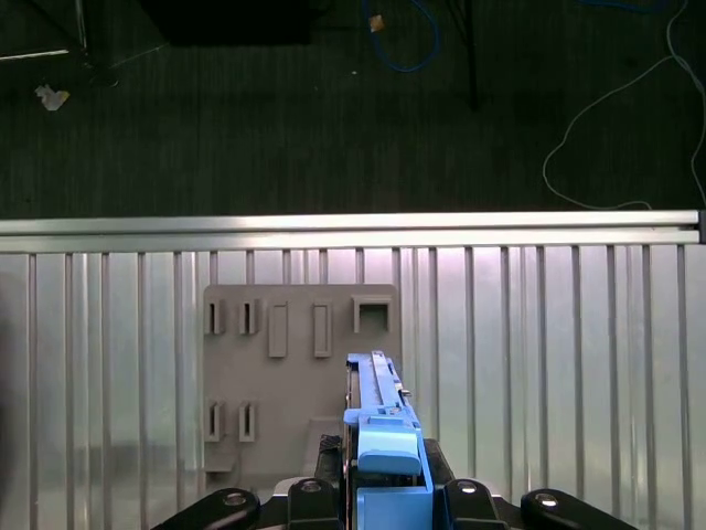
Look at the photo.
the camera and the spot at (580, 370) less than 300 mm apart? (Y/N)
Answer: N
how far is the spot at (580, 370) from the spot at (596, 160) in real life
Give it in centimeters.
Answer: 107.1 cm
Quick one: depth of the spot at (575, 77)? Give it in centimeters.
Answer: 132.3 cm
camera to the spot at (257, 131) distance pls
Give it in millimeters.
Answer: 1302 mm
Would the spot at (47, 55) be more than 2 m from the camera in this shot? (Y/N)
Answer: N
